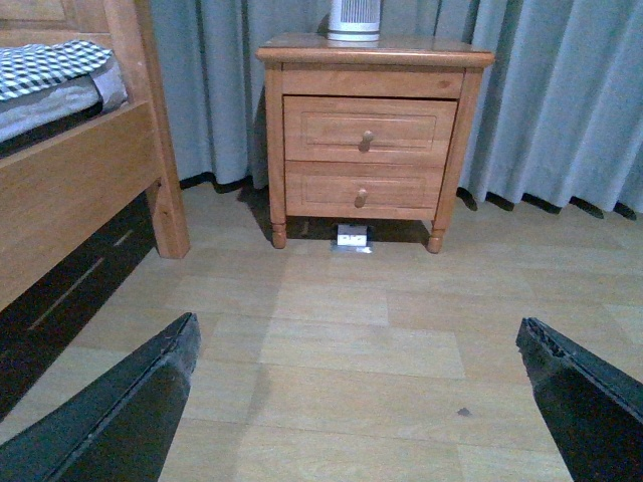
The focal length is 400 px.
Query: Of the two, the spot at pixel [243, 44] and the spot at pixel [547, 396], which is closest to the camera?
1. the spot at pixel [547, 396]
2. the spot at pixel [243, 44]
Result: 1
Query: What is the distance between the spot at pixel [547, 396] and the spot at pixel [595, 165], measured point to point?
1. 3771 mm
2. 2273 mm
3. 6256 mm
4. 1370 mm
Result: 4
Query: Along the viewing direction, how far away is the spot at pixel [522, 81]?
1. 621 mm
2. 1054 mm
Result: 2
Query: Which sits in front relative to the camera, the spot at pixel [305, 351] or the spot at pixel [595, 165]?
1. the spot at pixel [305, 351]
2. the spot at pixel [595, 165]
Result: 1
